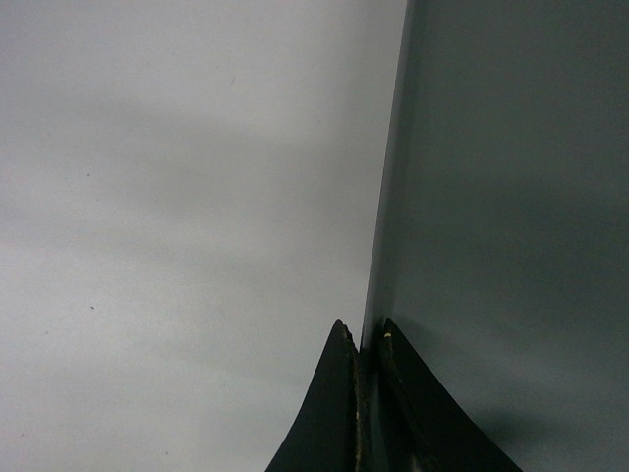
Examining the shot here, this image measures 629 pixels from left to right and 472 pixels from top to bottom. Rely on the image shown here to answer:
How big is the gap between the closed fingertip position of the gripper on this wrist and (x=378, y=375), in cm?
1.5

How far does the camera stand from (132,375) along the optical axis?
0.165 meters

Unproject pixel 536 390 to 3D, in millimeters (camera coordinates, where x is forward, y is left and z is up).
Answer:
(100, -54, -37)

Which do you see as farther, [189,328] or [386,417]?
[189,328]

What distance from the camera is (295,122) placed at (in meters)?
0.188

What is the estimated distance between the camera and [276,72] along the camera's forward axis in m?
0.187

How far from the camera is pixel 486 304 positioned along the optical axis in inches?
4.13

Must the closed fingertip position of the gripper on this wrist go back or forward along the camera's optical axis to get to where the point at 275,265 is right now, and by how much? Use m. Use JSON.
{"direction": "forward", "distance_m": 0.087}

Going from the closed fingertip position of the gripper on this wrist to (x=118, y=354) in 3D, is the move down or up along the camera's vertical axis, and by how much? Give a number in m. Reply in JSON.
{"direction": "down", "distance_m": 0.023}

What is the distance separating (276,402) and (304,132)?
0.417 feet

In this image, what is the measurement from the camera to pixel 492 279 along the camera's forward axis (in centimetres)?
10.7

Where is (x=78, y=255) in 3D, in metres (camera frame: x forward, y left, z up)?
(0.179, 0.111, -0.005)

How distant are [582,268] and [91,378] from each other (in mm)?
193

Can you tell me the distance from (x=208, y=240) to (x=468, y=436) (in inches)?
5.78

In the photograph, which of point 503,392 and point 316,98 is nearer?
point 503,392

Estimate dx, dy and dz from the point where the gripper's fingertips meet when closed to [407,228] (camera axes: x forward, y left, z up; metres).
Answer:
(0.021, -0.017, 0.027)

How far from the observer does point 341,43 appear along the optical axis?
18.7cm

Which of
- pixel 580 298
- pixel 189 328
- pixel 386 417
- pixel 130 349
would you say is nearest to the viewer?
pixel 386 417

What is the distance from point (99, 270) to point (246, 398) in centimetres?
8.9

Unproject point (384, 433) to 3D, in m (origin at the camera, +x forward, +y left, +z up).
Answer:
(0.086, -0.013, -0.041)

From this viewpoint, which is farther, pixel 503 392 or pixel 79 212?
pixel 79 212

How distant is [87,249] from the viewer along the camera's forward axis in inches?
7.08

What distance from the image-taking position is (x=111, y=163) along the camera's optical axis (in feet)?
0.591

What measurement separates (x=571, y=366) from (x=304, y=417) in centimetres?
7.7

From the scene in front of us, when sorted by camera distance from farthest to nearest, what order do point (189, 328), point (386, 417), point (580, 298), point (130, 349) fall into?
point (189, 328)
point (130, 349)
point (580, 298)
point (386, 417)

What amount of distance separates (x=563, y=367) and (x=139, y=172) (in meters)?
0.179

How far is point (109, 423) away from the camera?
0.579 feet
